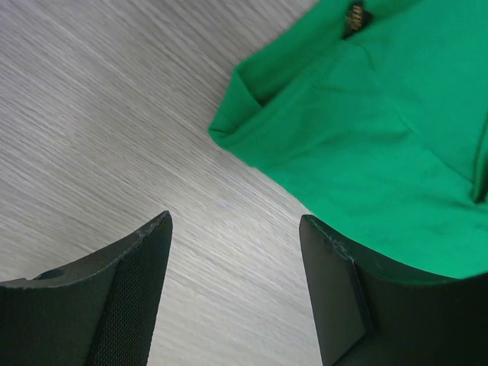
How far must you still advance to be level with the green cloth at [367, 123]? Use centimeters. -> About 6.1 cm.
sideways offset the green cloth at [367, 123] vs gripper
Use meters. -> Maybe 0.078 m right.
